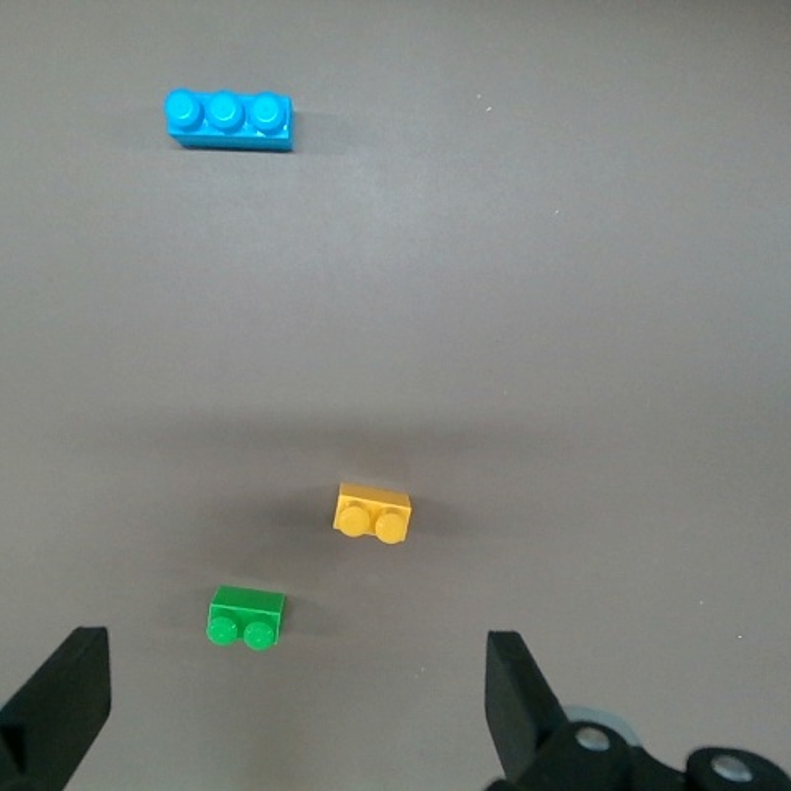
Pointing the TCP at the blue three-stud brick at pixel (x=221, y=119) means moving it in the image up.
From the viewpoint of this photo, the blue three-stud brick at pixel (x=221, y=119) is 47.8 centimetres away.
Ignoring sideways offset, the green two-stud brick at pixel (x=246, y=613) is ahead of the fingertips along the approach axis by 37.9 centimetres.
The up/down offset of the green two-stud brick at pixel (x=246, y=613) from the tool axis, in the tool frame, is 15.6 centimetres down.
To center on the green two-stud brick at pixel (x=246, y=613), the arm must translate left.
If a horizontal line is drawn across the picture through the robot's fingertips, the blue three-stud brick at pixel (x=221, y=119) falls above it.
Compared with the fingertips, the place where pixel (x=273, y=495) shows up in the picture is higher.
